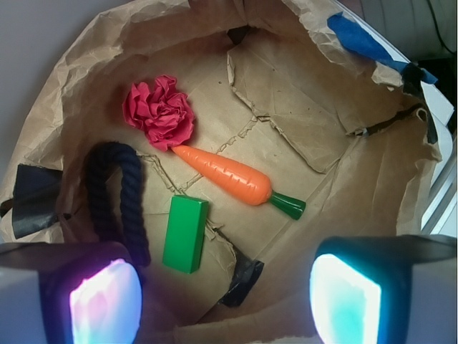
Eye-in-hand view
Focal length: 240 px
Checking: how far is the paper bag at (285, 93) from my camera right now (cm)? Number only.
23.3

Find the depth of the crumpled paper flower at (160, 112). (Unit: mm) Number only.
188

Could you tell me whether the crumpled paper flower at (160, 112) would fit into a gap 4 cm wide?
no

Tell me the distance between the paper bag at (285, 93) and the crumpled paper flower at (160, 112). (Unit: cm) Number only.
12.6

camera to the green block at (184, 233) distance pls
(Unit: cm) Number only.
19.6

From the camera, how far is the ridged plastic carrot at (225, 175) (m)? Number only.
0.200

